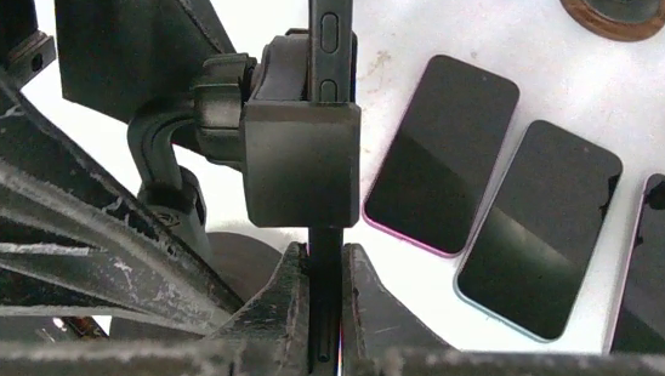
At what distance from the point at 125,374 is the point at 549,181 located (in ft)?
1.17

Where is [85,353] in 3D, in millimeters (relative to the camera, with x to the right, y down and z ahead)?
(-17, 11, 35)

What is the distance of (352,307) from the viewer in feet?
0.32

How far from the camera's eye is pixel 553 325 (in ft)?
1.02

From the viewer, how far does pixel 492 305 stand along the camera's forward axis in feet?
1.03

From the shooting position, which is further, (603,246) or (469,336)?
(603,246)

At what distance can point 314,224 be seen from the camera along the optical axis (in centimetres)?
10.3

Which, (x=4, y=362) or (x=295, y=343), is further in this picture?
(x=295, y=343)

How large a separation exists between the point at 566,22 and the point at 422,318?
0.28m

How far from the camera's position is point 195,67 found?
0.15 meters

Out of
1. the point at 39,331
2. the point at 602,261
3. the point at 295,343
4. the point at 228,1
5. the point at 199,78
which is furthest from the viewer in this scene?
the point at 228,1

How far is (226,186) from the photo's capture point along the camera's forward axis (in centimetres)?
34.1

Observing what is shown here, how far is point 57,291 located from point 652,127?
408mm

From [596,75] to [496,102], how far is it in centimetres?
9.5

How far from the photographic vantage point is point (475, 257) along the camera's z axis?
32.5 cm

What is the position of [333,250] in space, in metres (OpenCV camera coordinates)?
(0.000, 0.013, 0.112)

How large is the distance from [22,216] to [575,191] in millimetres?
333

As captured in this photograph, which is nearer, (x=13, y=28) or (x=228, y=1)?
(x=13, y=28)

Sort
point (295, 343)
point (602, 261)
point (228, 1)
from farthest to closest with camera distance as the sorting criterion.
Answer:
point (228, 1) → point (602, 261) → point (295, 343)

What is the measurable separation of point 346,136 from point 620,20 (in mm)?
416

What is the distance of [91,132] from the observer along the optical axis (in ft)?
1.15

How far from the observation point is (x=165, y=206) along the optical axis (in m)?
0.18

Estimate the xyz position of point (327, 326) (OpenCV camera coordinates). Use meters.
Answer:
(-0.001, 0.030, 0.114)
